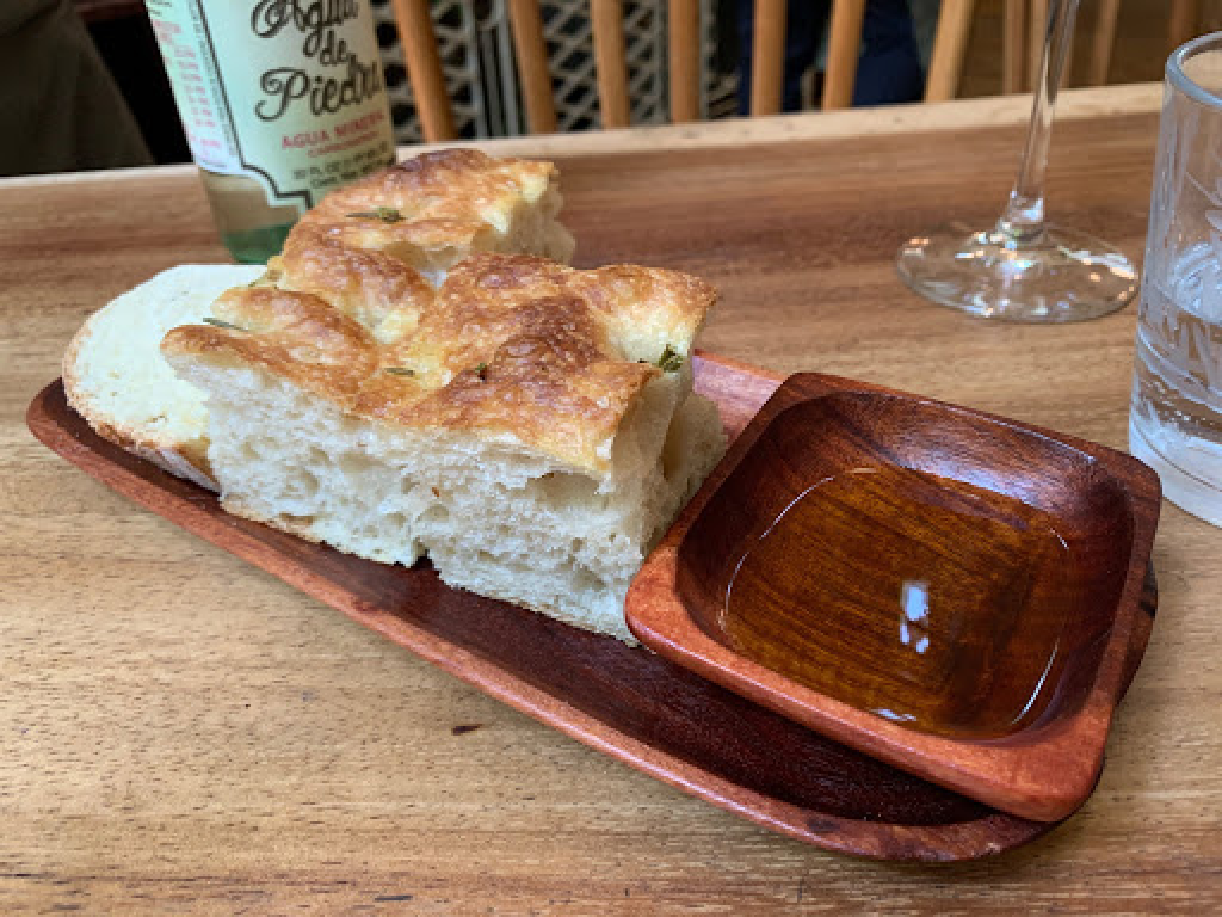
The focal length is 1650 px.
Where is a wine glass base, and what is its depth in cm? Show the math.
Location: (1020, 273)
Edges: (896, 263), (1134, 282)
Apparent span = √((1134 - 896)² + (282 - 263)²) = 239 px
Physical span ≈ 7.8 cm
Depth = focal length · physical span / apparent span = 1650 · 7.8 / 239 = 53.8 cm
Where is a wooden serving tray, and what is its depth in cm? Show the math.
Location: (590, 669)
Edges: (27, 421), (1020, 841)
Apparent span = √((1020 - 27)² + (841 - 421)²) = 1078 px
Physical span ≈ 24.2 cm
Depth = focal length · physical span / apparent span = 1650 · 24.2 / 1078 = 37.0 cm
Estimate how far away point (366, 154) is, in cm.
53.4
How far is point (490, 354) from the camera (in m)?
0.396
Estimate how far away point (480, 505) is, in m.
0.393
